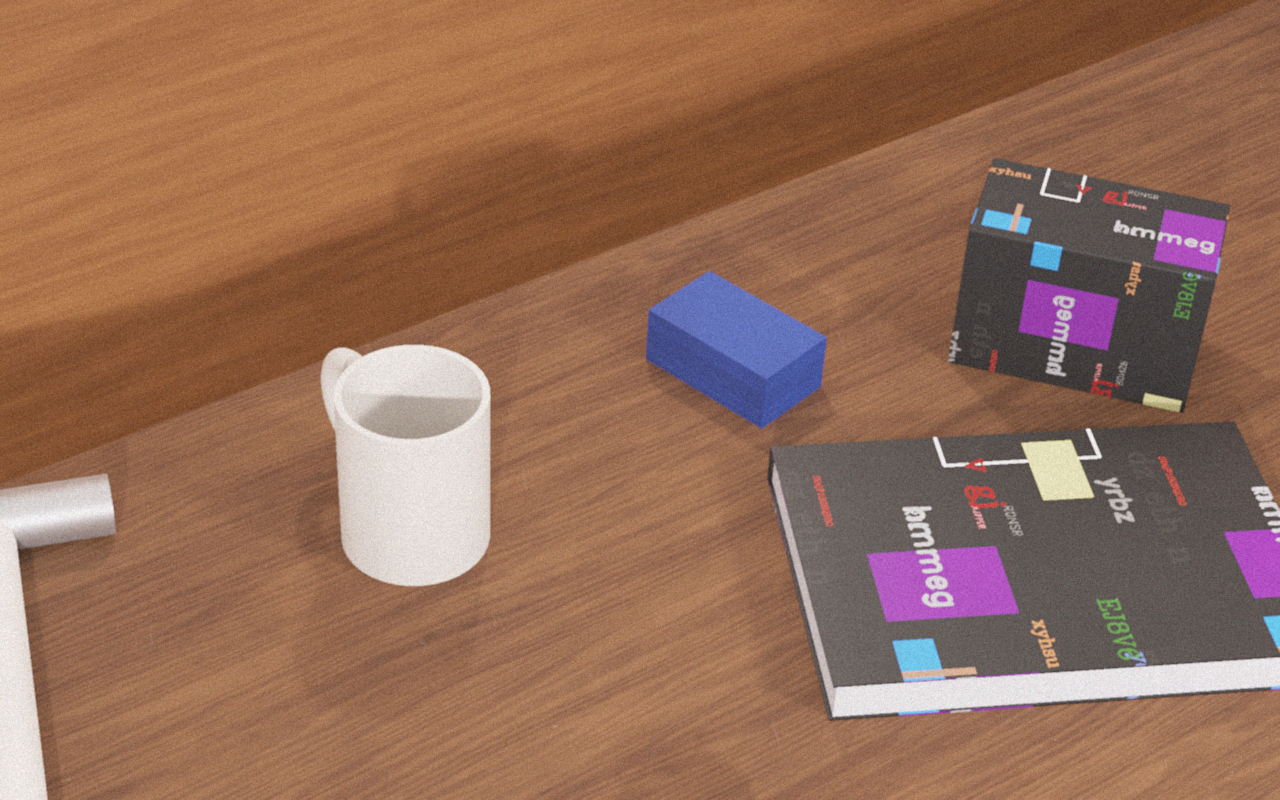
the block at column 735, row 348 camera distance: 1116 millimetres
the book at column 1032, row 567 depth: 1022 millimetres
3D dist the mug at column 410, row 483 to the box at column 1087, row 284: 342 millimetres
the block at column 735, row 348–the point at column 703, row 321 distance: 25 millimetres
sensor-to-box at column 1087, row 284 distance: 1111 millimetres
